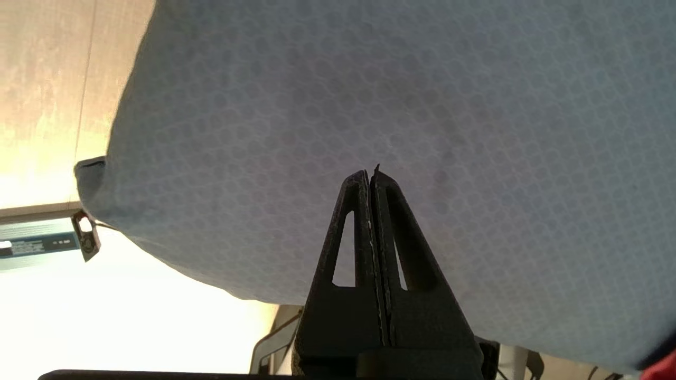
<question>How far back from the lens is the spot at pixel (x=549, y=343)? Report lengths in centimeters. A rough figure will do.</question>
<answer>21</answer>
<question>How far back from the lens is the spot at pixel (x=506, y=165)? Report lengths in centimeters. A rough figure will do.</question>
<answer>14</answer>
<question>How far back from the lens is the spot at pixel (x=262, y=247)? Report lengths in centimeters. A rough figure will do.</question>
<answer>17</answer>
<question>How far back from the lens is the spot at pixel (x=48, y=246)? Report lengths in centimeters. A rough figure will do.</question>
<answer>63</answer>
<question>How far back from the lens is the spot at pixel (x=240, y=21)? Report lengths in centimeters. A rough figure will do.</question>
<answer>12</answer>
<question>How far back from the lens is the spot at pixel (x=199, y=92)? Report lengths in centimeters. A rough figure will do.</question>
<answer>14</answer>
